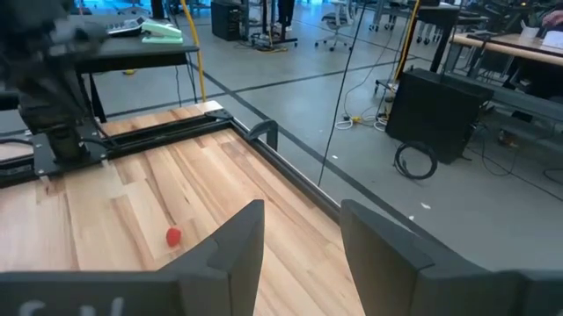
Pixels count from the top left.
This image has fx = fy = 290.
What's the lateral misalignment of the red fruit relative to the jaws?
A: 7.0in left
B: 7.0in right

A: 7.0in left

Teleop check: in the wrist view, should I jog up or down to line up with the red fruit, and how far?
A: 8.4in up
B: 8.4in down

B: 8.4in down

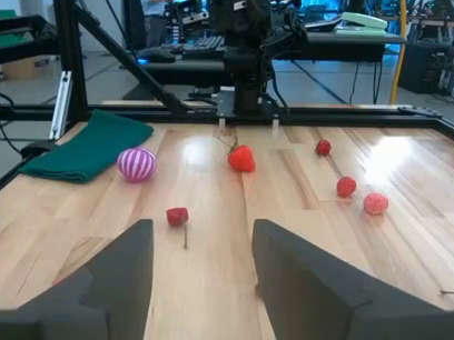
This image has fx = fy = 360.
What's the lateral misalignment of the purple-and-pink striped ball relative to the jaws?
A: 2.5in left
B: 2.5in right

A: 2.5in left

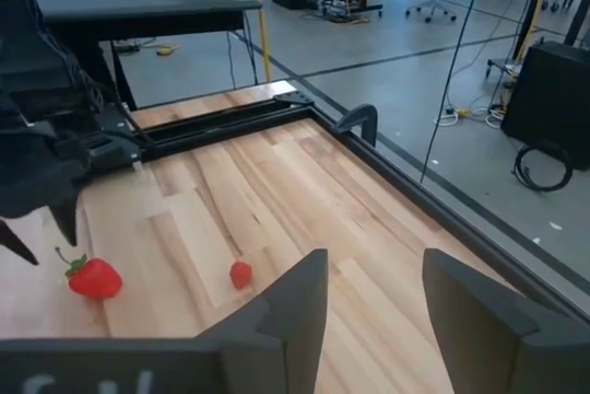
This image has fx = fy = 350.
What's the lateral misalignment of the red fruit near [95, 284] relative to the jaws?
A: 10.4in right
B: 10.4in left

B: 10.4in left

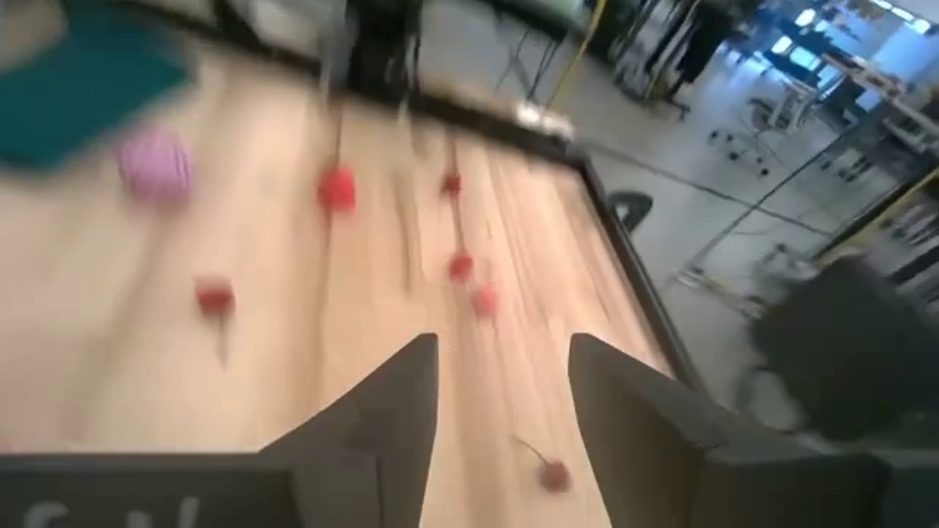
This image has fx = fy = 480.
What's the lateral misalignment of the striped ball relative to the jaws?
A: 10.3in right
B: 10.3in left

B: 10.3in left

